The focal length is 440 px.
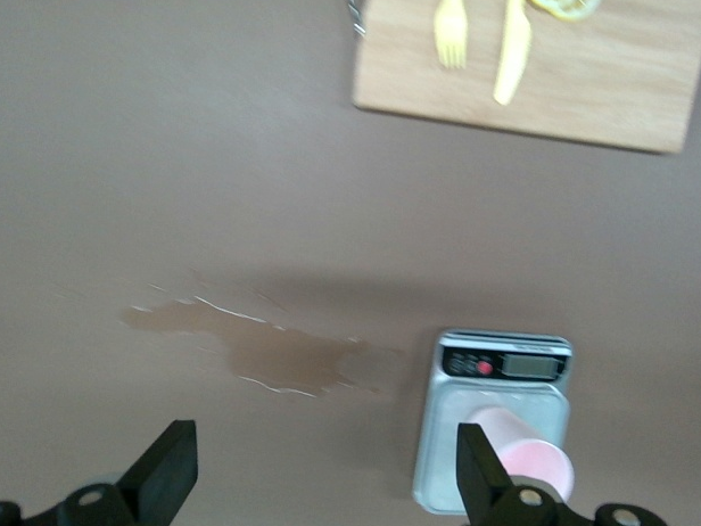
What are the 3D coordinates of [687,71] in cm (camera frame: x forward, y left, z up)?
(41.5, -32.2, 18.3)

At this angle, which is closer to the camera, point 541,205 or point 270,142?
point 270,142

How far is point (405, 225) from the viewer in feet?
1.427

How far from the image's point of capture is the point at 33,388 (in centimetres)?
43.1

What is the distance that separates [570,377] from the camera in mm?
480

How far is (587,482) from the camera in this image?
1.657 feet

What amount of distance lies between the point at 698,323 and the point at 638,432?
0.140 metres

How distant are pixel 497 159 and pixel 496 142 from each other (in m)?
0.016

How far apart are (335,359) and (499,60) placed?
0.326 metres

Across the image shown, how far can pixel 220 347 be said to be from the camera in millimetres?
440

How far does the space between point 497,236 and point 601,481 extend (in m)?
0.323

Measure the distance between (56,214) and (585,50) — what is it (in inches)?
20.13

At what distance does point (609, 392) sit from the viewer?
487 millimetres

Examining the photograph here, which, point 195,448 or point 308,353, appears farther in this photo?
point 308,353

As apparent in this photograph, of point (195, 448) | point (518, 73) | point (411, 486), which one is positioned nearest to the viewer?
point (195, 448)

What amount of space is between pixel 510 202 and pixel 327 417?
291 millimetres

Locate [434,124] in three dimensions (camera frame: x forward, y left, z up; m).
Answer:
(0.420, -0.080, 0.132)

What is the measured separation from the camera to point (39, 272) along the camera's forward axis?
0.413 m

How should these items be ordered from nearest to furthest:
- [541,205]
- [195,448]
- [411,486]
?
[195,448]
[541,205]
[411,486]

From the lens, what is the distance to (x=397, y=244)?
43.7cm

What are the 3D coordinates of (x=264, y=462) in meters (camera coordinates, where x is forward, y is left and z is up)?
(0.466, 0.091, -0.212)

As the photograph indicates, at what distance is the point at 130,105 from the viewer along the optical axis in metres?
0.395
